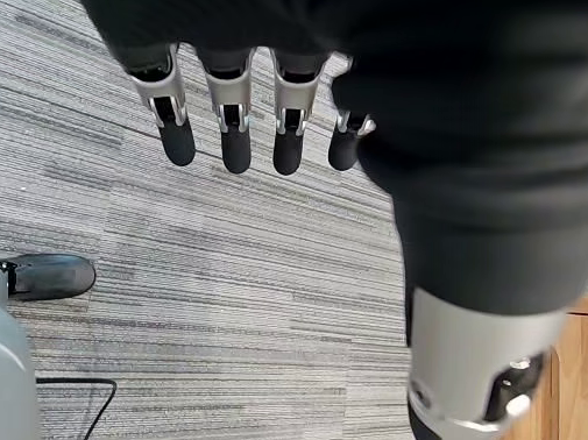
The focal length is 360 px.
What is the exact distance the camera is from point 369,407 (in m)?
0.80

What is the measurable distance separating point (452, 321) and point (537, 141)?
1.40 inches

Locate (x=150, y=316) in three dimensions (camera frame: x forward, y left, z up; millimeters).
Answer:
(584, 241, -161)

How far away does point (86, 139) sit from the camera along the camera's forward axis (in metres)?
0.57

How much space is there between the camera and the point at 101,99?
59.1 centimetres

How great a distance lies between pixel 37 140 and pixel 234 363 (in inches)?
19.15

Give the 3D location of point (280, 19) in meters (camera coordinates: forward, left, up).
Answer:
(0.069, 0.003, 0.037)

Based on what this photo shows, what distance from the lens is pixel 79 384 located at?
1.727ft

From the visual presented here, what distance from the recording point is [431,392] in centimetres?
7.9

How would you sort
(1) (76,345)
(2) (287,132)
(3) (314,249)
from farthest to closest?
(3) (314,249)
(1) (76,345)
(2) (287,132)

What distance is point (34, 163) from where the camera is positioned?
0.54 metres

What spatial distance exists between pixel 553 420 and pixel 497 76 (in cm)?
90.3

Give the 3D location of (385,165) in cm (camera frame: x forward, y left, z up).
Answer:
(6.4, -1.6, 0.9)

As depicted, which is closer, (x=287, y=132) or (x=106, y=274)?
(x=287, y=132)

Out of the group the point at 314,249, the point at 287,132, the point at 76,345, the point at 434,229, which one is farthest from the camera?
the point at 314,249

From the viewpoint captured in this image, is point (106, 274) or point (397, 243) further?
point (397, 243)

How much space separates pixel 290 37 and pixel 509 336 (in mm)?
70

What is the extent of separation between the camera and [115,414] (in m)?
0.54

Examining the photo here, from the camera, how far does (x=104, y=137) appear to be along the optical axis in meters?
0.59

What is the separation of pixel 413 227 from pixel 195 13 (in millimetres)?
58

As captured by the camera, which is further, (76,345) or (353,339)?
(353,339)

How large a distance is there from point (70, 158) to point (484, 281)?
639 millimetres

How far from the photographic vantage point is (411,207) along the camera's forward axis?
63 mm
